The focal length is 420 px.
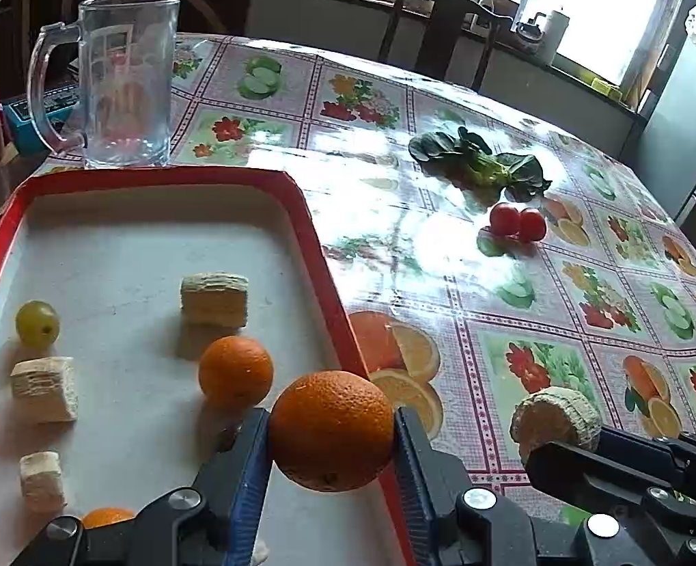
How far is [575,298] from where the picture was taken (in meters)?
0.349

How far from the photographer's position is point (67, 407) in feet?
0.500

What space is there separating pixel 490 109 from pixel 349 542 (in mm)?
594

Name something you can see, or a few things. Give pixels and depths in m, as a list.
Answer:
- red-rimmed white tray [313,245]: 0.260 m
- round orange fruit [332,430]: 0.100 m
- green grape [37,324]: 0.170 m

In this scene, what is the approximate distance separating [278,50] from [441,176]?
0.885 feet

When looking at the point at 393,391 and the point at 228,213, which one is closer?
the point at 393,391

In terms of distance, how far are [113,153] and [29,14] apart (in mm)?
1613

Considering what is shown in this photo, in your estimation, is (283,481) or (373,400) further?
(283,481)

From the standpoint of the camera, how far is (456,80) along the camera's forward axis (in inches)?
57.12

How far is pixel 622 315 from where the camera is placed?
0.355 meters

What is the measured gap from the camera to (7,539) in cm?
10.8

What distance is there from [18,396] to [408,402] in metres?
0.198

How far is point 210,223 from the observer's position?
0.286 meters

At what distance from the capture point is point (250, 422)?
0.105 m

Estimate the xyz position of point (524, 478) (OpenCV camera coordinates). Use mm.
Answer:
(101, 107, 203)

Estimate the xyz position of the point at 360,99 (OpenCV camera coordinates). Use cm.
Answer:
(1.6, -22.4, 47.9)

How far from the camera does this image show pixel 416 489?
0.274 feet

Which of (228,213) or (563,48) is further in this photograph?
(563,48)
